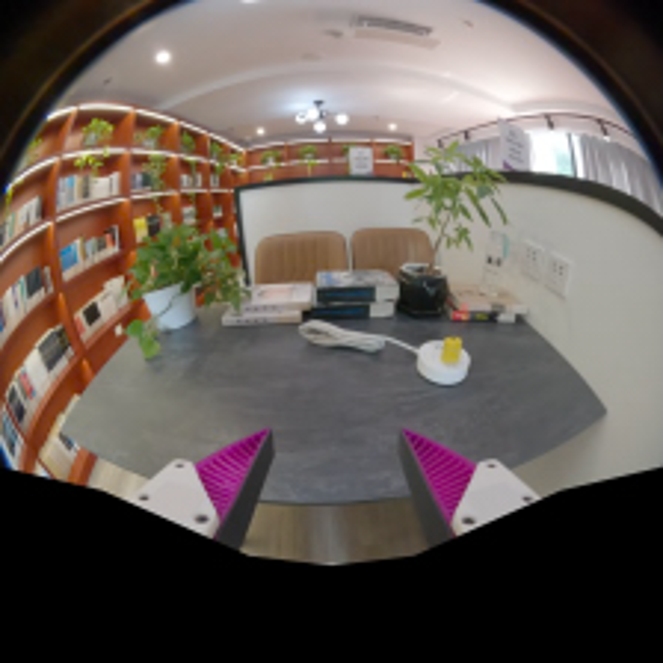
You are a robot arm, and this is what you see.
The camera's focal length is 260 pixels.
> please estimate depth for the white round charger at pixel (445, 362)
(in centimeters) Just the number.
42.2
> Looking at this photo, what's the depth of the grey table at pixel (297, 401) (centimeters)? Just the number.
40.9
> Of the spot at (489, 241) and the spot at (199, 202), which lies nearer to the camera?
spot at (489, 241)
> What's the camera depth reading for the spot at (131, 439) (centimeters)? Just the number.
30.7
